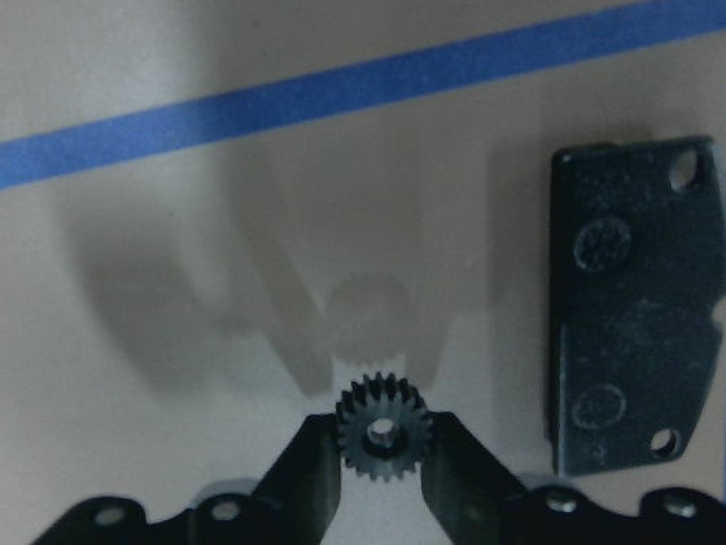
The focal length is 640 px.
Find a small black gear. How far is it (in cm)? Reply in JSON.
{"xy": [367, 441], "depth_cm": 14.9}
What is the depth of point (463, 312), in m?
0.159
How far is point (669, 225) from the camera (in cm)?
14.5
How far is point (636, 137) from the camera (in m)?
0.147
